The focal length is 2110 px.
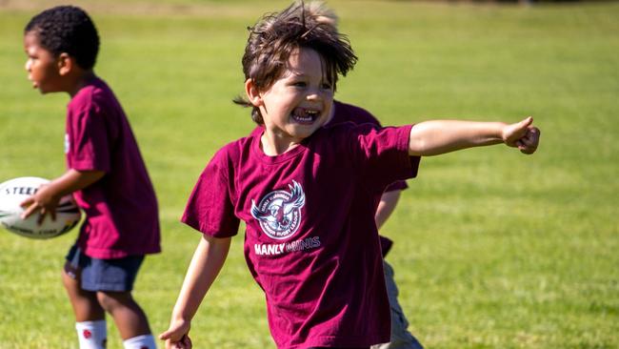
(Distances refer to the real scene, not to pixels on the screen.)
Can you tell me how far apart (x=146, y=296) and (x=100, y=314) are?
4803mm

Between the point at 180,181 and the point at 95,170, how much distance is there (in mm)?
14642

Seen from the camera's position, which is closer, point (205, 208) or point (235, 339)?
point (205, 208)

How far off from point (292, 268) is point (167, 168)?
18657mm

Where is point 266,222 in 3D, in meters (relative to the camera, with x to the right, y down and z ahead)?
(-0.14, 0.16, 7.05)

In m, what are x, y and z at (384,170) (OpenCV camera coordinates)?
(0.24, -0.01, 6.79)

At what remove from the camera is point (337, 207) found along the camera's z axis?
6941mm

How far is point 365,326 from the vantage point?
696cm

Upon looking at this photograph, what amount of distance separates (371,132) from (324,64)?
0.28 m

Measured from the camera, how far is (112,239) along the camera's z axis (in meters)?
9.47

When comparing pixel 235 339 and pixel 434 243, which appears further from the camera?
pixel 434 243

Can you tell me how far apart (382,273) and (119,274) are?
2.52 m

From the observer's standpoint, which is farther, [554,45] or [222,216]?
[554,45]

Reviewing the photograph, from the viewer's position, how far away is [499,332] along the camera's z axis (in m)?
12.9

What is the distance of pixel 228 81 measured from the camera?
45.1 meters

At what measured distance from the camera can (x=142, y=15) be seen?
7600cm

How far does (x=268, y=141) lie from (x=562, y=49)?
5550 centimetres

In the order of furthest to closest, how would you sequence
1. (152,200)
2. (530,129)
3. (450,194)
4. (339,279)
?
(450,194)
(152,200)
(339,279)
(530,129)

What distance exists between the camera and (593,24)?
259 ft

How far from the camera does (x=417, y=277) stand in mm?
15945

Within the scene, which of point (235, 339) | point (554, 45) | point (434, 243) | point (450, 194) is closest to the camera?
point (235, 339)

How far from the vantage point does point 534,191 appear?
23.5 metres

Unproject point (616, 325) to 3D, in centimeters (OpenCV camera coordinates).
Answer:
(190, 93, 1305)
